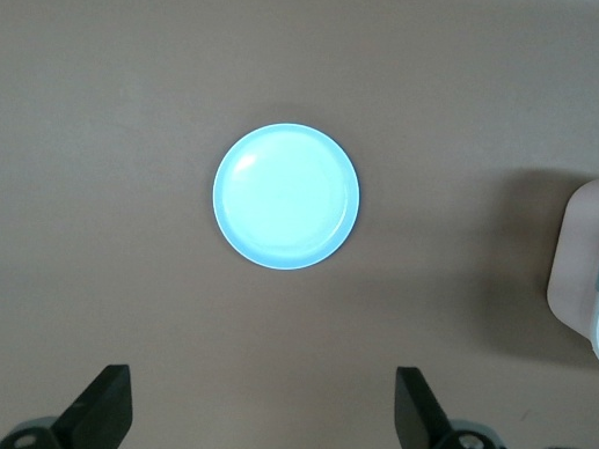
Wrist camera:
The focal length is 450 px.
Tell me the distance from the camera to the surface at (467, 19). Roughly 57.1 cm
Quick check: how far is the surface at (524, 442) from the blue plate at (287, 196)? Roughly 47.8 cm
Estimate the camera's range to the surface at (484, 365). Roughly 61.8 cm
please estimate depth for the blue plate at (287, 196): Roughly 58.4 cm
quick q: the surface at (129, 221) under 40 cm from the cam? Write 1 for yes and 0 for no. 0
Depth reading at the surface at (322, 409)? Roughly 62.0 cm
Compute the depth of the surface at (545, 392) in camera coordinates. Roughly 62.3 cm
